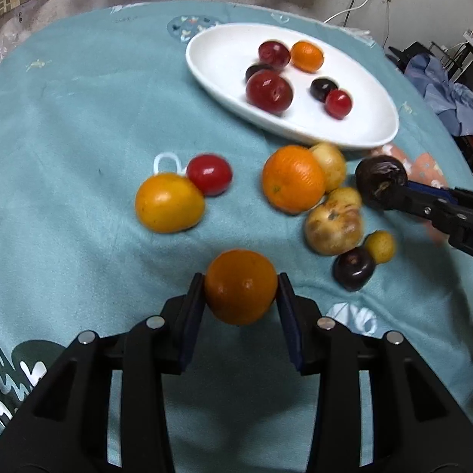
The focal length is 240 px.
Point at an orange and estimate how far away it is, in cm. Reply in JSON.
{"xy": [240, 285], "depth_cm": 10.2}
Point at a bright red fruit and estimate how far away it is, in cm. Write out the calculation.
Position in the image: (211, 173)
Endpoints: (195, 157), (226, 189)
Size in the image = √((226 − 195)² + (189 − 157)²) = 45 px
Actual size ≈ 3.0 cm
Depth = focal length × actual size ÷ size in the image = 240 × 3.0 ÷ 45 = 16.0 cm
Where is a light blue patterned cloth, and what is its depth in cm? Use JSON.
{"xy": [43, 251], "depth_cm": 12.0}
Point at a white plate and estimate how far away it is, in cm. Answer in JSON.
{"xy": [219, 56], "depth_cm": 23.2}
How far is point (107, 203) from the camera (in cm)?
14.4
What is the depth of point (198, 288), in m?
0.103
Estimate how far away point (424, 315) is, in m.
0.151
